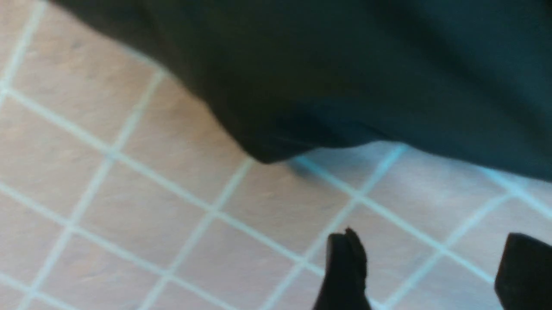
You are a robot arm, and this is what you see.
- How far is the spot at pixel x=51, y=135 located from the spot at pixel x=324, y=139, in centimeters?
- approximately 10.6 centimeters
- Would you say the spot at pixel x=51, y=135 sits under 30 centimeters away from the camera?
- yes
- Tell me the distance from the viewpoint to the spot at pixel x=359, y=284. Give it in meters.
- approximately 0.088 meters
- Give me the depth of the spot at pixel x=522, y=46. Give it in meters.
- approximately 0.136 meters
